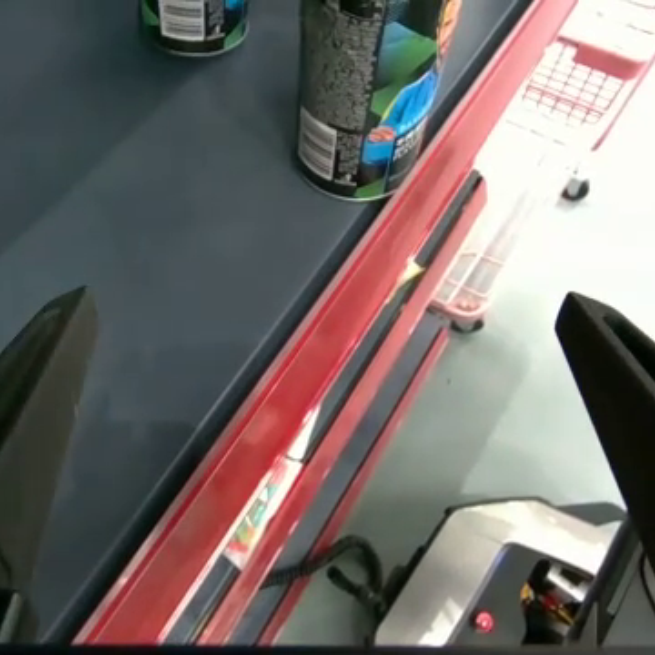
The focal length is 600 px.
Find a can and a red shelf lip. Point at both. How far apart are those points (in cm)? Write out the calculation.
Can: at (373, 42), depth ≈ 23.4 cm
Red shelf lip: at (151, 592), depth ≈ 22.9 cm
Gap in the image plane ≈ 23.1 cm
Depth gap = 23.4 − 22.9 = 0.5 cm
Distance = √(gap in the image plane² + depth gap²) = √(23.1² + 0.5²) = 23.1 cm
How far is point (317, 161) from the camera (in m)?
0.297
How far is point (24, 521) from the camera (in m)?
0.088
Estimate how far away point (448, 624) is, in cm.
85.7
